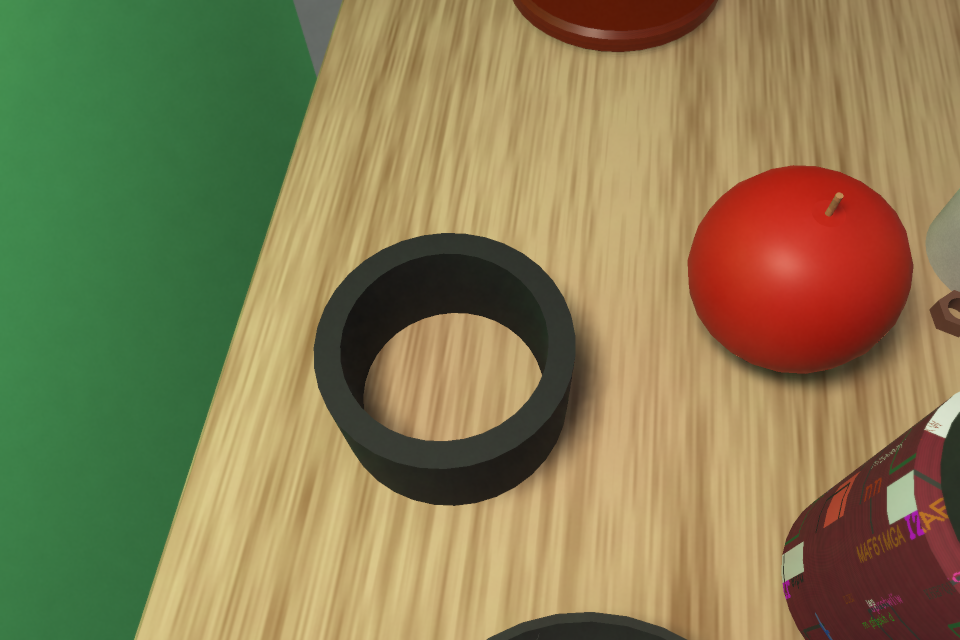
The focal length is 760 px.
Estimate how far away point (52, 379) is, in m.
0.451
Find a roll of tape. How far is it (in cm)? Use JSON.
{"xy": [416, 296], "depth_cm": 31.9}
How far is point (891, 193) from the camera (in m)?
0.358
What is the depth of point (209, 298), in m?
0.642
